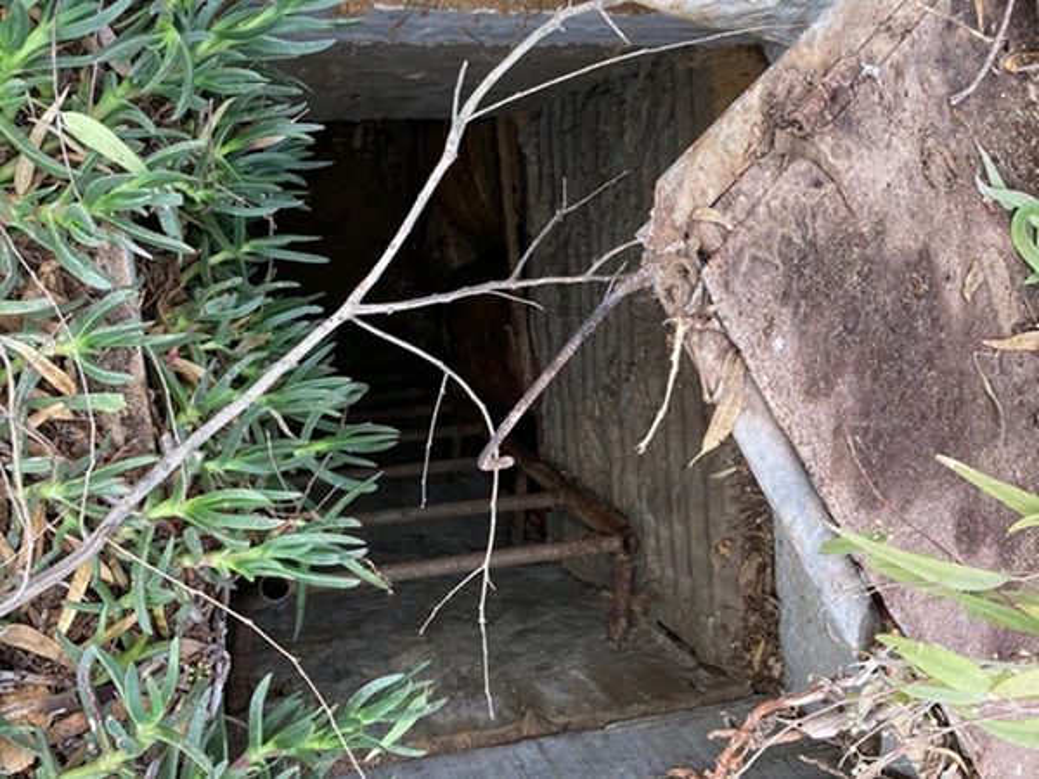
What's the camera's distance to the narrow green leaf at (930, 566) in m?
=> ~1.39 m.
In terms of distance from the camera, does the dry brown leaf at (724, 409) exceed the rusted pipe at (504, 558)? (Y/N)
=> N.
For the log: distance between the rusted pipe at (504, 558) and the dry brown leaf at (724, 409) in m?
=> ~0.68 m.
Let me know the depth of the point at (761, 258). Measure in m.
=> ~1.43 m.
Please verify whether the lens is less than 0.7 m from the point at (989, 63). (Y/N)
=> N.
Estimate the distance between the camera and the point at (669, 281). Measure in m.
=> ~1.43 m.
